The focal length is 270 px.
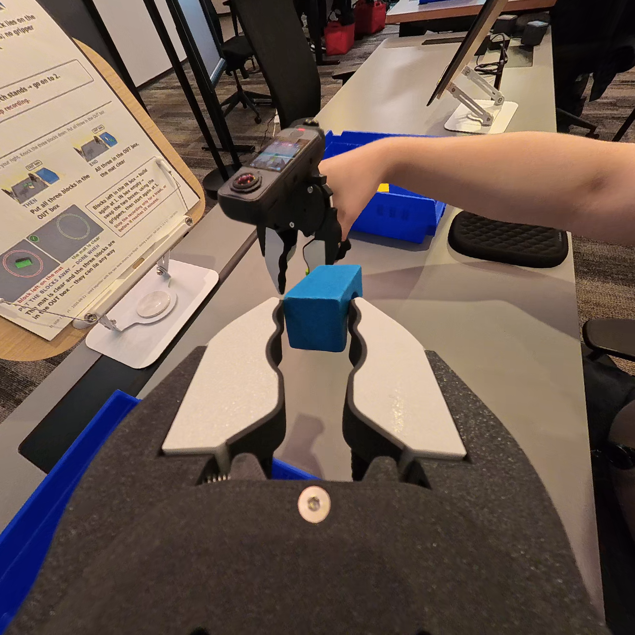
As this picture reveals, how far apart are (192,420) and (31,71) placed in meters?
0.454

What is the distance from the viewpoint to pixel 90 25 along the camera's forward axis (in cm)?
65.4

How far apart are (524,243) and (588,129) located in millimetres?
2417

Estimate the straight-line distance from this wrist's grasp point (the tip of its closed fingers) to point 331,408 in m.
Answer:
0.257

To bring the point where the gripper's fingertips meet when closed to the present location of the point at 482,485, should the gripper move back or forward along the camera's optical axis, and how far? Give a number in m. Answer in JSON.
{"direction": "back", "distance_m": 0.088}

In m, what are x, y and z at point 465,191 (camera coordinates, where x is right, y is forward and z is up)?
(0.175, 0.315, 0.148)

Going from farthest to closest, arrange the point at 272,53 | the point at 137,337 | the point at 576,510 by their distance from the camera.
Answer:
the point at 272,53 → the point at 137,337 → the point at 576,510

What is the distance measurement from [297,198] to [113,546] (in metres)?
0.272

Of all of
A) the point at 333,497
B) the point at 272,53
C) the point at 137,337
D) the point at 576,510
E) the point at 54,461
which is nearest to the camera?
the point at 333,497

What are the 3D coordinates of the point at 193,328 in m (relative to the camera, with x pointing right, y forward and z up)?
(-0.217, 0.468, -0.020)

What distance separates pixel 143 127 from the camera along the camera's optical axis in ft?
1.221

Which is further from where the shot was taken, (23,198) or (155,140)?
(155,140)

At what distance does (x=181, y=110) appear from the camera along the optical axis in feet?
10.871

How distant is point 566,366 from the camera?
14.02 inches

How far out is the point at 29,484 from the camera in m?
0.355

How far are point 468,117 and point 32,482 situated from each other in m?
1.295

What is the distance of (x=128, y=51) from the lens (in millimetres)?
3725

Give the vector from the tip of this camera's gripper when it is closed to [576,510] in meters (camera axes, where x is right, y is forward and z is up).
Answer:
(0.268, 0.131, -0.207)

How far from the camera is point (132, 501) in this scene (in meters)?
0.052

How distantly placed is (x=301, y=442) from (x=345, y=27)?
500.6 cm

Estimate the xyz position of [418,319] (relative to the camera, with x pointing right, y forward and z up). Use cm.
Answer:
(16.1, 42.5, -0.3)

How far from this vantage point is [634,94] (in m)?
2.064

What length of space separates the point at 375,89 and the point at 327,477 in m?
1.344

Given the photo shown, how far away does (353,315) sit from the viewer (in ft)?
0.398

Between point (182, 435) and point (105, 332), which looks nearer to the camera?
point (182, 435)

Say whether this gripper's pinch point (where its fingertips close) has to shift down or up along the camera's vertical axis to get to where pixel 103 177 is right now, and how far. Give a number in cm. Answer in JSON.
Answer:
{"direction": "up", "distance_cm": 16.9}

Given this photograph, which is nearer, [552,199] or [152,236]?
[552,199]
